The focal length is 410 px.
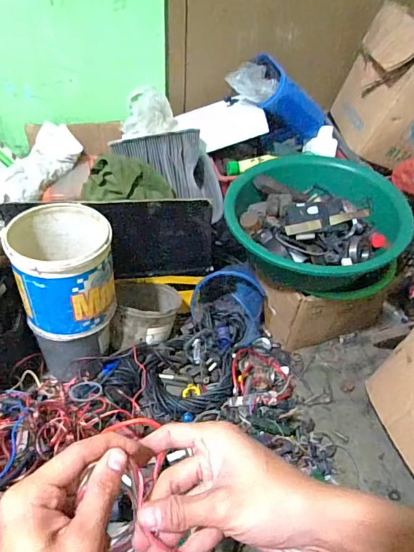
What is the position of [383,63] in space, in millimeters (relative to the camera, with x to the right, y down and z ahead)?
(369, -443, 914)

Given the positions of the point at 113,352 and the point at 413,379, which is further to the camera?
the point at 113,352

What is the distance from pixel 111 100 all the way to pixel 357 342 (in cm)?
85.2

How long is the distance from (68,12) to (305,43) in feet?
1.847

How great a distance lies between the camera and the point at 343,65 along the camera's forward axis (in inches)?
43.34

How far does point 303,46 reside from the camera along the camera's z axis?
1075 mm

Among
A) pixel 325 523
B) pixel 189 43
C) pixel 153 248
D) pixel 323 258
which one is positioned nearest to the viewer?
pixel 325 523

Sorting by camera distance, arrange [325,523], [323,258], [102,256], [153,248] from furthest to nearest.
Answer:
[153,248], [323,258], [102,256], [325,523]

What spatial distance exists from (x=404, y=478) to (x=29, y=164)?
3.333ft

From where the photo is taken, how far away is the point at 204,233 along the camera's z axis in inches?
34.83

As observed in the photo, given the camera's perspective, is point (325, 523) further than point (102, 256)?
No

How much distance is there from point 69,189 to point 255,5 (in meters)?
0.603

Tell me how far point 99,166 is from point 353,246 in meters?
0.551

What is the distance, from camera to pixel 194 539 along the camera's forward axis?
26.9cm

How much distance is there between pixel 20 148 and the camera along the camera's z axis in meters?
1.064

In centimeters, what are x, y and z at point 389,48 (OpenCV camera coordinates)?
(37.8, -46.8, 90.6)

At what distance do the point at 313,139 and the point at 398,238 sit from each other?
0.369 meters

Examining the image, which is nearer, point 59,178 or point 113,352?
point 113,352

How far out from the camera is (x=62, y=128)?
39.45 inches

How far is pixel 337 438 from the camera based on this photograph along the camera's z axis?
2.727ft

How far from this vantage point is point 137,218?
861 mm

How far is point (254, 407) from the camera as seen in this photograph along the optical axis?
2.661ft

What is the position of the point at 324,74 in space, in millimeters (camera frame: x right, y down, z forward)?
(301, -517, 1117)
